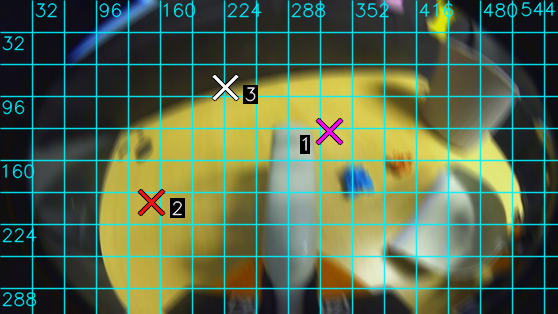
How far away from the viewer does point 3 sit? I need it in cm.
about 38.0 centimeters

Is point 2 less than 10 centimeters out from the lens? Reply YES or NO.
NO

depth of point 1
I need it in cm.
about 27.9 centimeters

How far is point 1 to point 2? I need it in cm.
about 32.0 centimeters

